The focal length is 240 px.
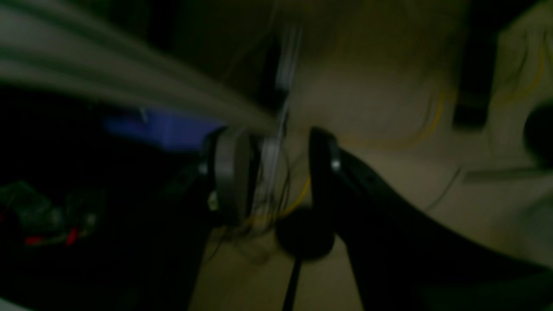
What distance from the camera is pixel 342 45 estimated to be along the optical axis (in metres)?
0.43

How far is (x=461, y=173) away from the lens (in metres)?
0.41

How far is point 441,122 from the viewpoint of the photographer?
16.22 inches

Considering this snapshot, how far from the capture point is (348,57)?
0.43m

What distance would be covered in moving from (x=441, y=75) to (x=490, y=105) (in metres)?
0.10

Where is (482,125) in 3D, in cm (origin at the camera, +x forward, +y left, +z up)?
(40.2, -35.2, 5.2)

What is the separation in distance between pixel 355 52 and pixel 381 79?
2.67 inches

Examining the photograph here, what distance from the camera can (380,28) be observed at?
413 millimetres

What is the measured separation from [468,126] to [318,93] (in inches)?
10.44

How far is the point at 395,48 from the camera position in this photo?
1.352ft

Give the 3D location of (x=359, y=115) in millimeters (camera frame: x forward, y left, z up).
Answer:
(432, -151, 73)

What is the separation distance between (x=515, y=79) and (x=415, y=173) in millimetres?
221

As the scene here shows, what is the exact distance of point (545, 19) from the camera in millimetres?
372

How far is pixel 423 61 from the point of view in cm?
40.7

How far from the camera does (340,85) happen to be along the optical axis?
433mm

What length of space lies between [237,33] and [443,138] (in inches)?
16.55

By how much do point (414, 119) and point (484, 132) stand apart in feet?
0.38

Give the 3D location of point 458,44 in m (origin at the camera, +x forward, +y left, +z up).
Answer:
(0.397, -0.307, 0.189)
